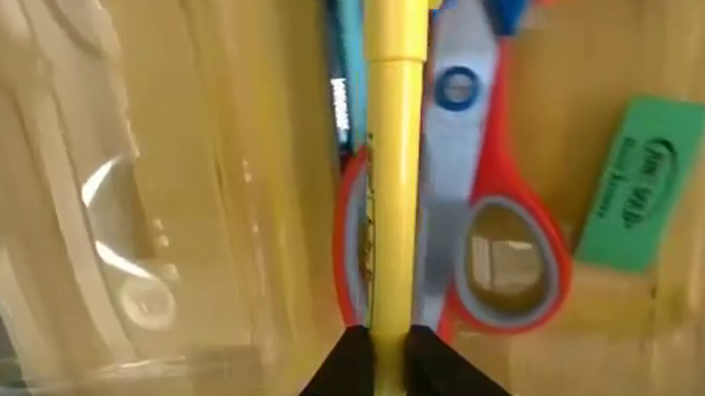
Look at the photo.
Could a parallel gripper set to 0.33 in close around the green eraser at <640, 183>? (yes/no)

No

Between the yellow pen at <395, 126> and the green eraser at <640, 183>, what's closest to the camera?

yellow pen

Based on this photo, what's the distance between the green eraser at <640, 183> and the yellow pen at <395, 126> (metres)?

0.082

